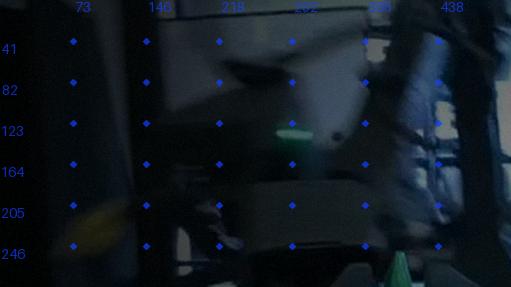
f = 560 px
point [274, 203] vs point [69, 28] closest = Point [274, 203]
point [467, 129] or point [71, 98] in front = Point [467, 129]
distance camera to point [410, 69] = 0.4 m
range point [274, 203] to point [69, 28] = 2.8 m
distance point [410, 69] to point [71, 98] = 2.6 m
